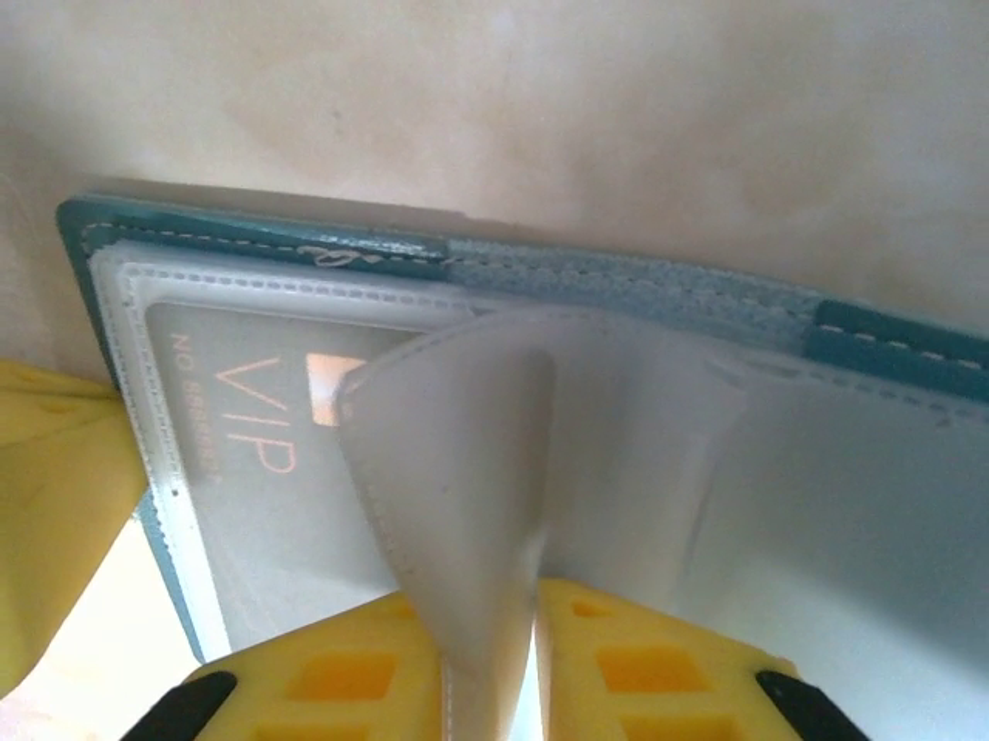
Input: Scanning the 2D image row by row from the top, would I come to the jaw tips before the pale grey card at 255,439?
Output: no
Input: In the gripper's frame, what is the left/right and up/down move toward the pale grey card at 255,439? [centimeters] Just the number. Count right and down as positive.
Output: (-3.7, -2.4)
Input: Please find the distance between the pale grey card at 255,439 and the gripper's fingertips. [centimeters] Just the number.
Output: 4.5
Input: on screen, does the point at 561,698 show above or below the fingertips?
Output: below
